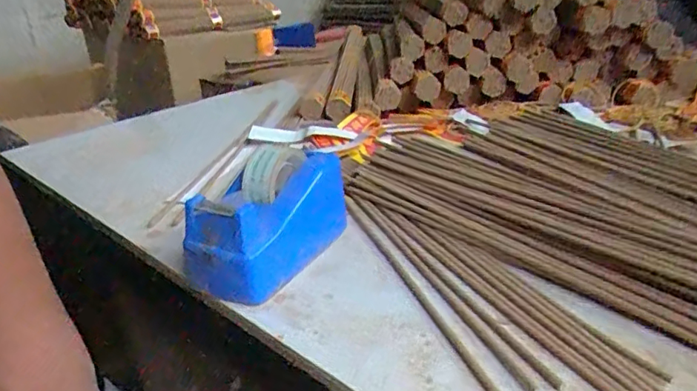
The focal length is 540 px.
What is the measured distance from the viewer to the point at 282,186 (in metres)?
0.30

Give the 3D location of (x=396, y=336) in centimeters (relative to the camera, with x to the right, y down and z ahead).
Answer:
(2.2, 6.6, 25.2)

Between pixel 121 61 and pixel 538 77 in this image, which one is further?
pixel 121 61

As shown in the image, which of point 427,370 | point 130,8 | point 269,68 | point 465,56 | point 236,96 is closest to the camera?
point 427,370

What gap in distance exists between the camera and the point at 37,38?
1.59 m

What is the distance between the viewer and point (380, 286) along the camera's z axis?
11.47 inches

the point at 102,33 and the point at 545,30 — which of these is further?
the point at 102,33

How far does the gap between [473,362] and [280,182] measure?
0.14 m

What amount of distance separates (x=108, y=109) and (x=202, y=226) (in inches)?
21.40

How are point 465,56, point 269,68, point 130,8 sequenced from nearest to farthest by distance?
point 465,56 → point 269,68 → point 130,8

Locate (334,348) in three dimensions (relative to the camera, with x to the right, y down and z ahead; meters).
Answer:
(-0.007, 0.071, 0.248)

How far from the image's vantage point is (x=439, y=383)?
0.730 feet

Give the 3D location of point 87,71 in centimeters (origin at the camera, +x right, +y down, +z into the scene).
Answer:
(-75.6, -35.9, 155.9)

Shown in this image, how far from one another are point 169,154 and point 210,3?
692mm

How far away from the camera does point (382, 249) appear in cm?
32.5

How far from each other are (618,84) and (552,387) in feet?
1.41

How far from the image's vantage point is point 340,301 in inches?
11.14

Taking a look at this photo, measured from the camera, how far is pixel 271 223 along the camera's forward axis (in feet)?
0.94

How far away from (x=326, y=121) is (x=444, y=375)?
1.178 feet

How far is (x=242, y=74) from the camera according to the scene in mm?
1005

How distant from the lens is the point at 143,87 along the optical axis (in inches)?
49.34

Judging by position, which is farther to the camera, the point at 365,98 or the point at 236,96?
the point at 236,96

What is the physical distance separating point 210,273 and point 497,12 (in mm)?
407
